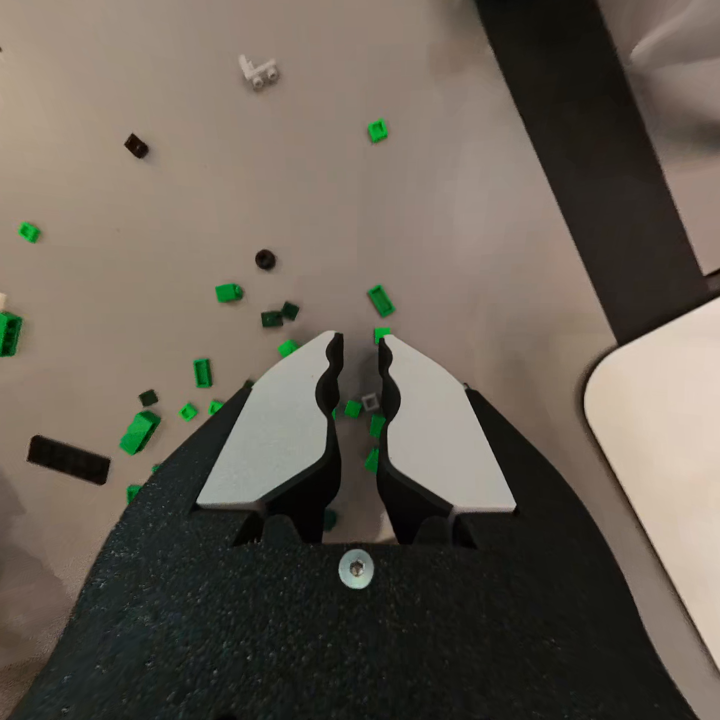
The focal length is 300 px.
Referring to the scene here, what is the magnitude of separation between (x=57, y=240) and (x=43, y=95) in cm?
7.4

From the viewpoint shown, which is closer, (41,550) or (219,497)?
(219,497)

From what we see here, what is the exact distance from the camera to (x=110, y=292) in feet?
0.562

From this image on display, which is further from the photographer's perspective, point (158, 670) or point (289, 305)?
point (289, 305)

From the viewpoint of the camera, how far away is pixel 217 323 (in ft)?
0.557

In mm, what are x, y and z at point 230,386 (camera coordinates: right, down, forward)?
(-75, 15, 174)

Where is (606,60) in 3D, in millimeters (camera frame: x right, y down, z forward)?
(115, -140, 141)

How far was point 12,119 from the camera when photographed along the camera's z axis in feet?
0.533

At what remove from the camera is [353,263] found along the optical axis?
161 mm

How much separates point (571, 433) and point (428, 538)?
0.486ft

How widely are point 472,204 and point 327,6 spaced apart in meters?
0.118

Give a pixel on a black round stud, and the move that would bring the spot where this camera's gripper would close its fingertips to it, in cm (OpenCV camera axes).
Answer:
(266,258), offset (-5.0, -4.4, 1.6)

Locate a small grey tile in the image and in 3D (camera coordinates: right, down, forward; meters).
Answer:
(370, 402), at (0.006, 0.024, 0.169)

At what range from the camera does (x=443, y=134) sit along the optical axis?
0.150 m

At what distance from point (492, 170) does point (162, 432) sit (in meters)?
0.231

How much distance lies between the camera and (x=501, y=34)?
5.60 inches

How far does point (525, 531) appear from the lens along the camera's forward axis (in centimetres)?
5.8

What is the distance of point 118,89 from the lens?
0.515ft

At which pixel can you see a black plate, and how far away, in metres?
(68, 459), 0.180 metres

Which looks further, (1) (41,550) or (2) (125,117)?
(1) (41,550)
